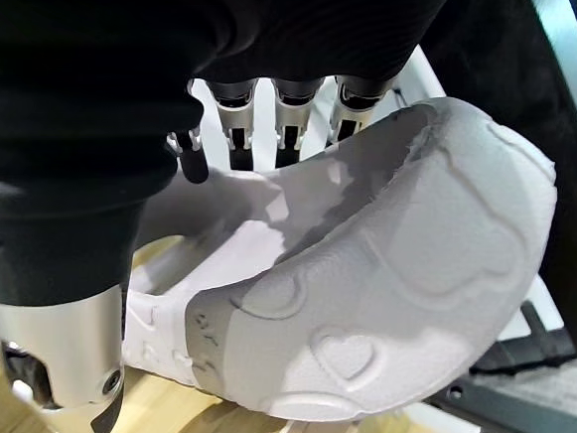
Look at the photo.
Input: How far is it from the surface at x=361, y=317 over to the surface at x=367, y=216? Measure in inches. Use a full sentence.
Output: A string stretched from the surface at x=361, y=317 to the surface at x=367, y=216 would measure 1.0 in.
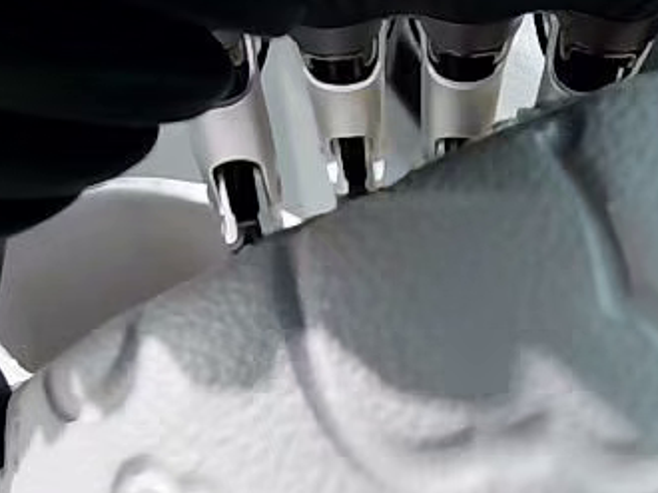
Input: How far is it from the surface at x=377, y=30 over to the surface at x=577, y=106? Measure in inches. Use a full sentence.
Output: A string stretched from the surface at x=377, y=30 to the surface at x=577, y=106 would measure 2.2 in.
